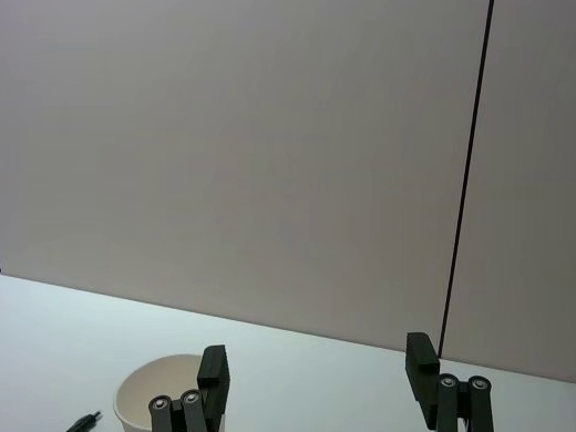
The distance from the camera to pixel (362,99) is 48.3 cm.
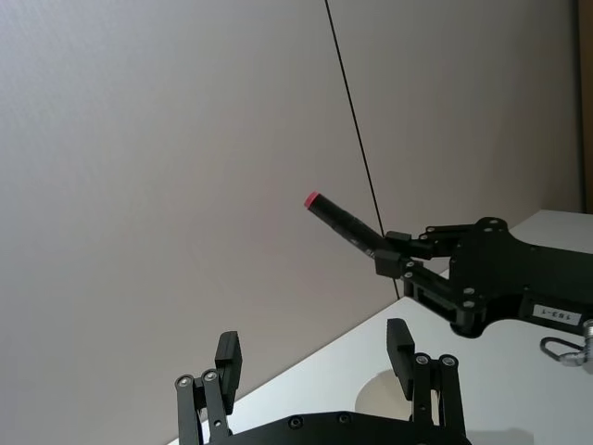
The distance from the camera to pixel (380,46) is 55.3 cm.
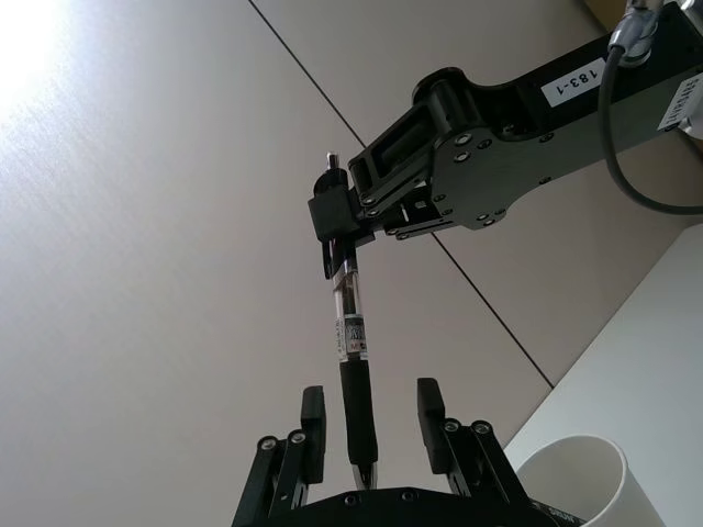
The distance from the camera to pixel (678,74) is 14.0 cm.
